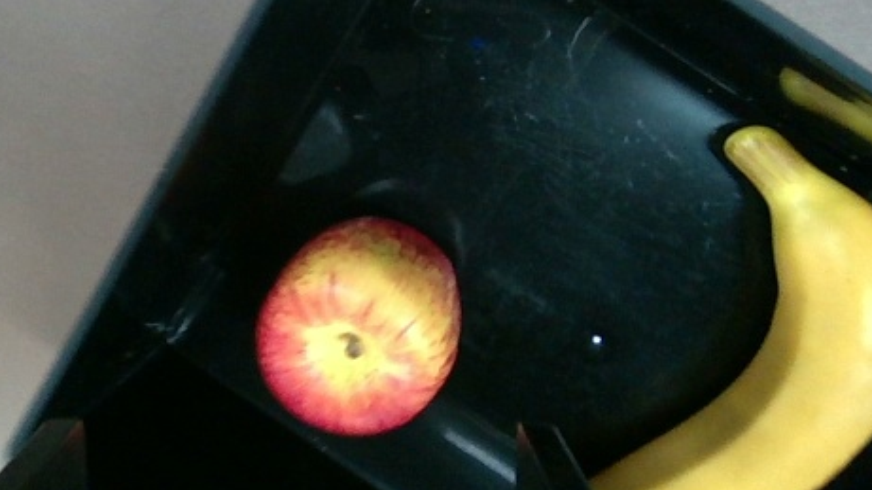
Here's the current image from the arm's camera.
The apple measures 0.066 m across.
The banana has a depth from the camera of 0.250 m.
